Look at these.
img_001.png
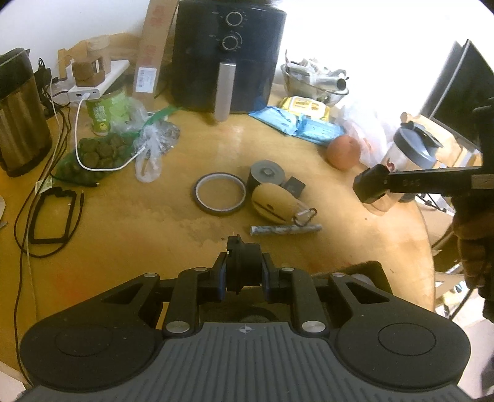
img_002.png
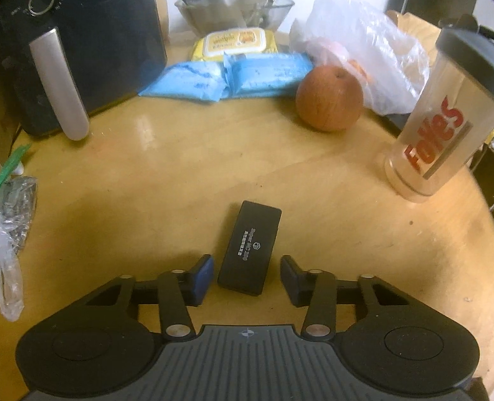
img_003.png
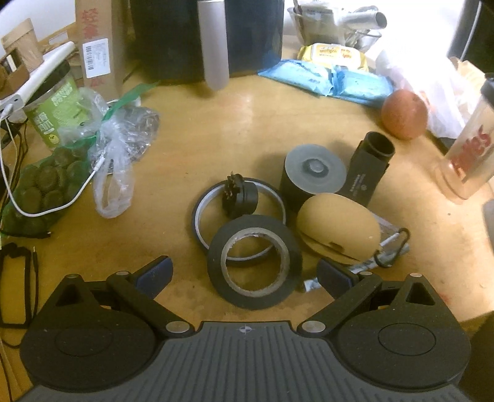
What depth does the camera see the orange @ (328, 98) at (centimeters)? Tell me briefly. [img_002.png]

The picture puts the orange @ (328, 98) at a depth of 21.2cm.

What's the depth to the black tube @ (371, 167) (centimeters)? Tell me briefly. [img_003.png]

The black tube @ (371, 167) is at a depth of 20.0cm.

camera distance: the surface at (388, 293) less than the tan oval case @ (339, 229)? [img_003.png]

Yes.

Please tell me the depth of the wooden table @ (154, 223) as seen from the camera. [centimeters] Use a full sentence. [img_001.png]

Looking through the camera, the wooden table @ (154, 223) is about 32.5cm away.

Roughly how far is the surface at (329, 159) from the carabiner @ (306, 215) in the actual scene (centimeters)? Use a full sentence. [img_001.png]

The estimated distance from the carabiner @ (306, 215) to the surface at (329, 159) is 20.5cm.

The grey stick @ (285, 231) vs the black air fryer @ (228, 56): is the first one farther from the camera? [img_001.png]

No.

